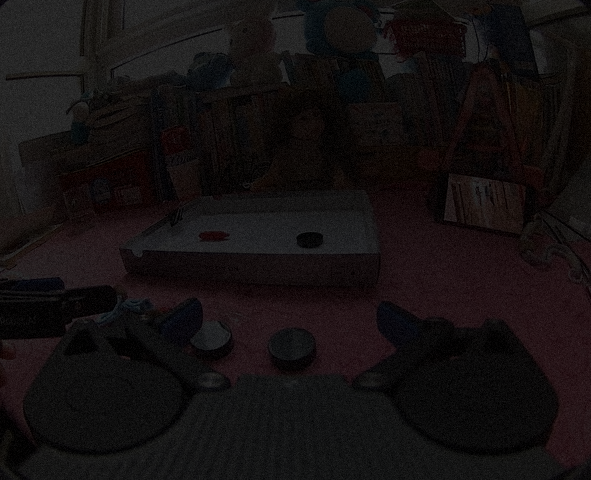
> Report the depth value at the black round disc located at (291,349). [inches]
6.9
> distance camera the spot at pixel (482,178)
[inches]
13.1
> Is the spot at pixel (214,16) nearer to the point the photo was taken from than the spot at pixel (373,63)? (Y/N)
N.
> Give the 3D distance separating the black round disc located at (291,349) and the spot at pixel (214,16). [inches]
36.6
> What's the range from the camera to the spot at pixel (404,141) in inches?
21.6
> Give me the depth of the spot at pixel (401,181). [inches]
22.4
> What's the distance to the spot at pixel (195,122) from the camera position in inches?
23.9
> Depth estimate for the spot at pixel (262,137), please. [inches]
24.5
